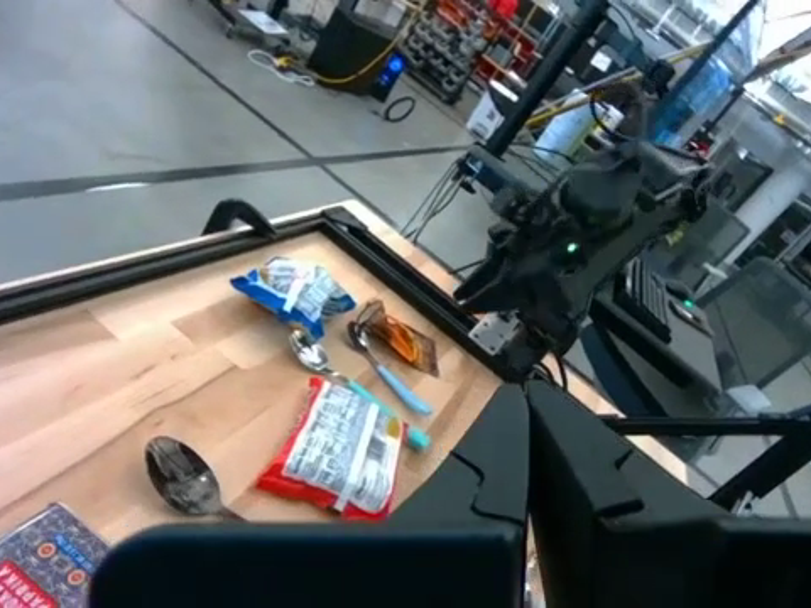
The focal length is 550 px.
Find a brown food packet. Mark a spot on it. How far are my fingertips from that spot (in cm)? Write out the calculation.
Where the fingertips would meet: pixel (521, 404), depth ~ 11.0 cm
Brown food packet: pixel (411, 345), depth ~ 73.1 cm
Ahead = object depth - fingertip depth = 73.1 - 11.0 = 62.1 cm
Right of the fingertips ~ -8.9 cm
Down from the fingertips ~ 2.9 cm
Straight-line distance = sqrt(ahead**2 + right**2 + down**2) = sqrt(62.1**2 + (-8.9)**2 + 2.9**2) = 62.8 cm
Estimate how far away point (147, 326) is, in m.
0.509
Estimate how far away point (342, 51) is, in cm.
457.0
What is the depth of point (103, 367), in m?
0.452
